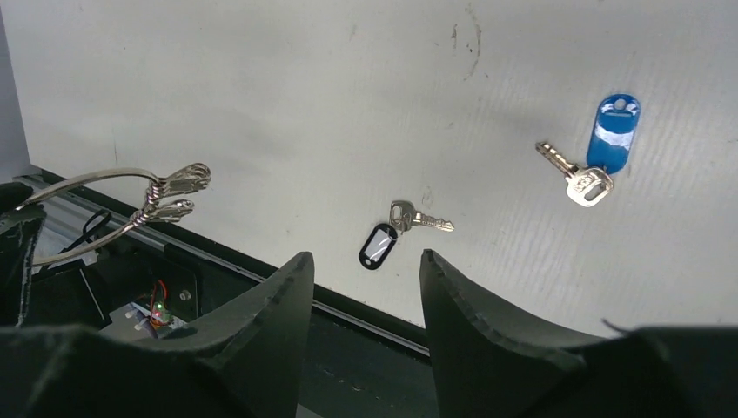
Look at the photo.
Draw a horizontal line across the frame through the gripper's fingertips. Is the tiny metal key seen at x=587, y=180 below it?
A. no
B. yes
A

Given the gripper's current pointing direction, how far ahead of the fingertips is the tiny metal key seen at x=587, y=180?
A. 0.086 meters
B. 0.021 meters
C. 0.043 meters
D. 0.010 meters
A

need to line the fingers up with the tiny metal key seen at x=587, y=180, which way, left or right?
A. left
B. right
B

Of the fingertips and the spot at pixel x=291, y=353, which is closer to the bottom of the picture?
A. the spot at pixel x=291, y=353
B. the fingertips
A

